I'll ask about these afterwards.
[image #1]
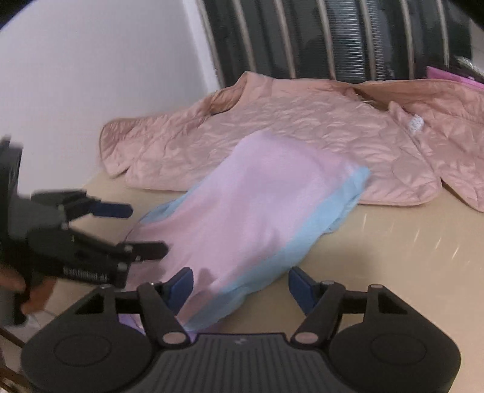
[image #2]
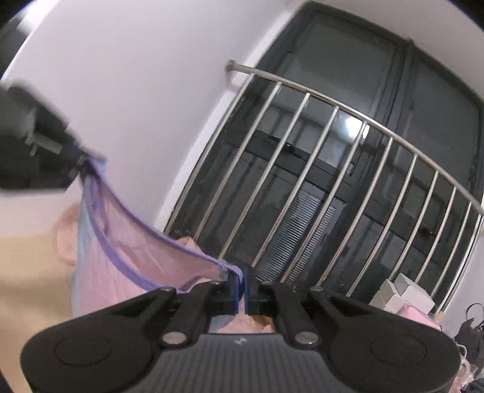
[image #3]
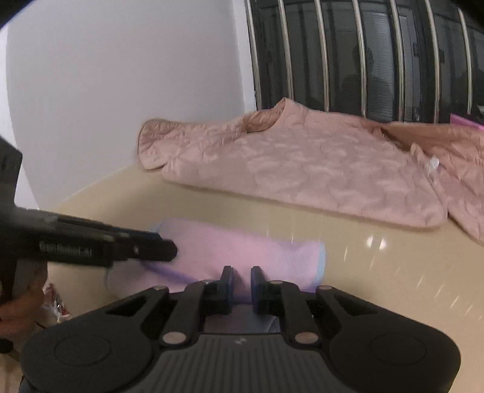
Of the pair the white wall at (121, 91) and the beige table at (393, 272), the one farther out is the white wall.
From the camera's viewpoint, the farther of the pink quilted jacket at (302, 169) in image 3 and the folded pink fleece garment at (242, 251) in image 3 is the pink quilted jacket.
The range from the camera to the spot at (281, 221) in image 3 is 10.3 in.
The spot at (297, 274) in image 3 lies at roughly 6.0 in from the camera.
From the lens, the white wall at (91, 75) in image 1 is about 16.0 in away.
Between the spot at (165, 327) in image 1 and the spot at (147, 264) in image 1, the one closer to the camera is the spot at (165, 327) in image 1.
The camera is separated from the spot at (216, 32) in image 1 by 23.9 in.
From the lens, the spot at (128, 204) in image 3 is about 13.7 in away.
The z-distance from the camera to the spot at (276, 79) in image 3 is 30.2 in.
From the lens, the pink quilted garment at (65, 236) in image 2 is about 20.5 in away.
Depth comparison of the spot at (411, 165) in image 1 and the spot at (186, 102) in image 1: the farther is the spot at (186, 102) in image 1.
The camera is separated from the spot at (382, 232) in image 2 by 29.9 in.
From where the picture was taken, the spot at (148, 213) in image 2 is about 39.0 in away.
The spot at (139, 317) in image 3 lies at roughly 2.4 in from the camera.
